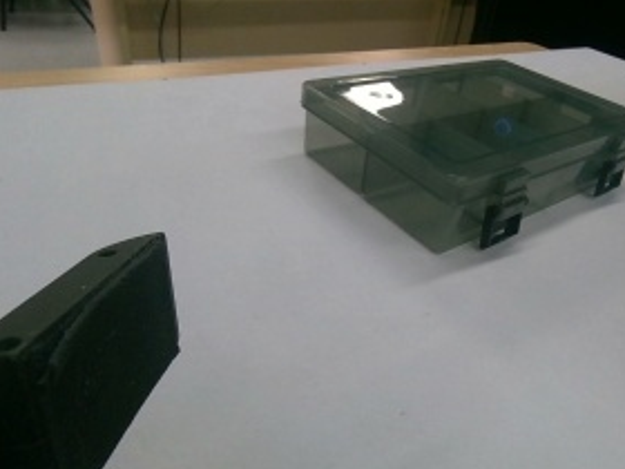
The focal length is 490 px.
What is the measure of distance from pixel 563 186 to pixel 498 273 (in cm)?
8.5

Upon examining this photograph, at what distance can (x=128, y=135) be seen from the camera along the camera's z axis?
1.064 feet

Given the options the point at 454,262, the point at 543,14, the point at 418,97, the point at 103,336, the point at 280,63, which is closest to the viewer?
the point at 103,336

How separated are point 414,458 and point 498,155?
0.502 feet

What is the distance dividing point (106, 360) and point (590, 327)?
0.674 feet

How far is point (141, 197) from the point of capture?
0.874ft

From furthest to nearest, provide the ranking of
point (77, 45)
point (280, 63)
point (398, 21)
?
point (77, 45), point (398, 21), point (280, 63)

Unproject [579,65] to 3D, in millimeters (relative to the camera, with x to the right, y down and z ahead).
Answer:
(332, -211, 574)

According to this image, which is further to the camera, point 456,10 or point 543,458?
point 456,10

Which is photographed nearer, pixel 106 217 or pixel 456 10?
pixel 106 217

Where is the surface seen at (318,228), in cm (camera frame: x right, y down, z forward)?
(0.4, -0.3, 25.4)

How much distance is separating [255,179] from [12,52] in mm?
2730

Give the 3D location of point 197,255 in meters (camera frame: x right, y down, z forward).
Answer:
(-0.052, 0.010, 0.230)

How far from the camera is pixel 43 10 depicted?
3.099 m

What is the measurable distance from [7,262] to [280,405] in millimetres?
137

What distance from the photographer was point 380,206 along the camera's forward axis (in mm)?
267

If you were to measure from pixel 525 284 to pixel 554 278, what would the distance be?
0.062 feet

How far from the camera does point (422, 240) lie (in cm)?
24.4

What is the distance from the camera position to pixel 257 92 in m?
0.404

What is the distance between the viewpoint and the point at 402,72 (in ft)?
1.110

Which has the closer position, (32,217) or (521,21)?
(32,217)

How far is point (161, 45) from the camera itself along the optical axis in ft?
4.957

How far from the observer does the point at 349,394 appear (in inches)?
6.76
